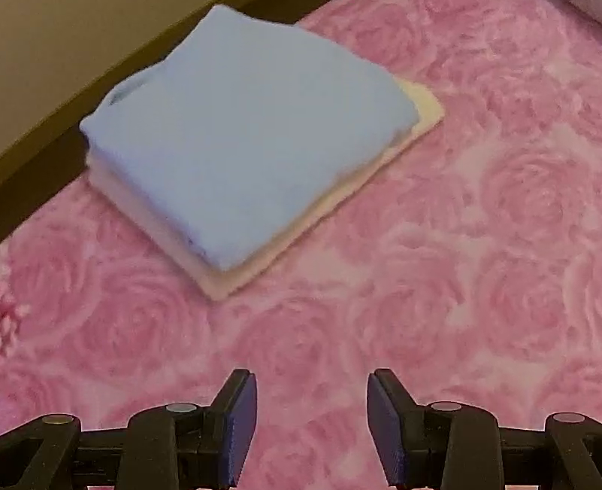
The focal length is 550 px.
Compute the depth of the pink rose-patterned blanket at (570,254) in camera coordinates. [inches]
21.5
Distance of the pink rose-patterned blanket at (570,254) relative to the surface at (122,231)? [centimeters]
48.0
